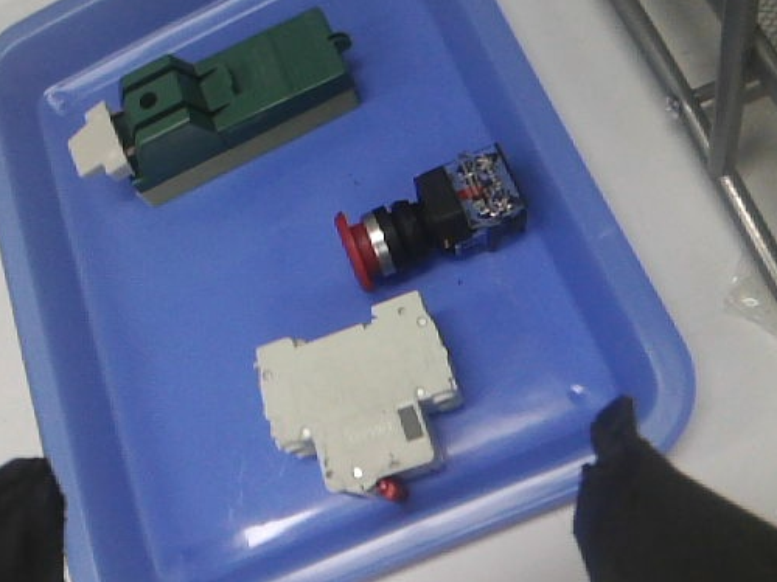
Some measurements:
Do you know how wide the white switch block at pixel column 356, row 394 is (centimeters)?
7.6 cm

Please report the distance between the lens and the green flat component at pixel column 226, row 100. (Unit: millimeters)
366 mm

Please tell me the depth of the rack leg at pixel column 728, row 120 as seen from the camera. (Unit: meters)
0.284 m

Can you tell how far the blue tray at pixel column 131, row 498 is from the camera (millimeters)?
351 mm

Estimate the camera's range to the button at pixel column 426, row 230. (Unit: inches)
12.9 in

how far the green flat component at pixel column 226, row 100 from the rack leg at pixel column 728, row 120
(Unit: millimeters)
215 mm

